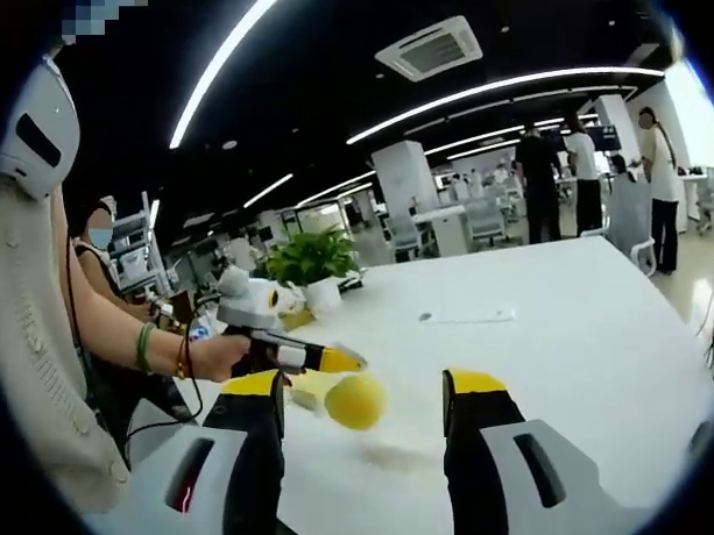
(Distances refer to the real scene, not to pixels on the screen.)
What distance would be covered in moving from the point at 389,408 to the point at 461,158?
6412 mm

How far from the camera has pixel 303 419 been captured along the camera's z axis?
1.332ft

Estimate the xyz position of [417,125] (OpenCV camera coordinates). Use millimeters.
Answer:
(1342, -3204, 4743)

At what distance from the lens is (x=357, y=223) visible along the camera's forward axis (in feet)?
18.286

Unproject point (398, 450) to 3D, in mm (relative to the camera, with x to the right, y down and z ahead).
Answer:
(59, 268, 282)

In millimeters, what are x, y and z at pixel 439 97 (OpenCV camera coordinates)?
(1329, -2781, 3140)

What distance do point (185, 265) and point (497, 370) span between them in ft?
20.882

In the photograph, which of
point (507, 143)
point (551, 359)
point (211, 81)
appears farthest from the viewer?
point (507, 143)

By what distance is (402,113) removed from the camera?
350.8 cm

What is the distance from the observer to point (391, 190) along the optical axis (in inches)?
213.96

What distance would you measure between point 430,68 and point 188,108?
255.9 cm

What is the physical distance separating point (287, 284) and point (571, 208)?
17.017 feet

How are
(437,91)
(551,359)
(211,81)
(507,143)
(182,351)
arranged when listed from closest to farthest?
(182,351), (551,359), (211,81), (437,91), (507,143)

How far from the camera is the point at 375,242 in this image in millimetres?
5246

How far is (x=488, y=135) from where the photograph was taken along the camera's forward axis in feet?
15.772

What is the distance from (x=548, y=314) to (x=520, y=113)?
6372mm

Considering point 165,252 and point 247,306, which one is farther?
point 165,252

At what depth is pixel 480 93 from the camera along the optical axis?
3365mm

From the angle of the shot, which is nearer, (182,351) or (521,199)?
(182,351)

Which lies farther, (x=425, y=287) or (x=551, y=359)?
(x=425, y=287)

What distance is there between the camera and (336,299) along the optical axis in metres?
0.991

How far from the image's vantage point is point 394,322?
2.310 feet

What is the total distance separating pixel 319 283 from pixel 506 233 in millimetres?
2887
